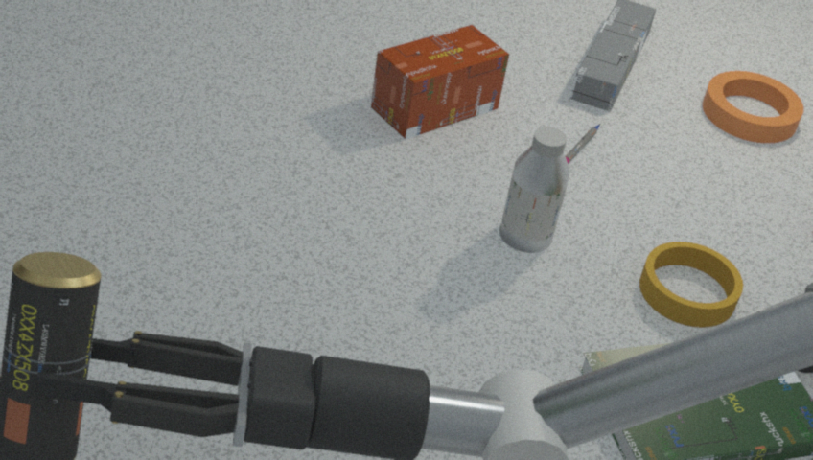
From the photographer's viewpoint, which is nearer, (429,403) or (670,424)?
(429,403)

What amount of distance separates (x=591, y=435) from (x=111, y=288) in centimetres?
45.8

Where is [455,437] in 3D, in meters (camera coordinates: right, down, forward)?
(0.032, 0.135, 0.773)

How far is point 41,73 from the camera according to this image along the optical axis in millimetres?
1251

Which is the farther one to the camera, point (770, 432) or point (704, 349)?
point (770, 432)

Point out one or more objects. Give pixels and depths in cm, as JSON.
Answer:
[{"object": "box", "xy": [438, 80], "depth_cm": 121.5}]

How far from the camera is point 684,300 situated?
1067 millimetres

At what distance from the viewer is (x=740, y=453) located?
3.103 ft

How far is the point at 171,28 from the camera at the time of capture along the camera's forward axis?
1.348 meters

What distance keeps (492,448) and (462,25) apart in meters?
0.771

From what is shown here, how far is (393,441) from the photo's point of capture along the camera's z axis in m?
0.760

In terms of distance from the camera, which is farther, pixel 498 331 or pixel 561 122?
pixel 561 122

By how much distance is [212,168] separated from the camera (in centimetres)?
116.5

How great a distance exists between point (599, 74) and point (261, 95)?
0.375 m

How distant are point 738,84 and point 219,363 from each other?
820 millimetres

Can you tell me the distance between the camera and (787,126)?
131.2cm

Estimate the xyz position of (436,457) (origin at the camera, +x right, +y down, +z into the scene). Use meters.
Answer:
(0.024, 0.178, 0.927)

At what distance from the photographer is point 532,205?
1.091 m
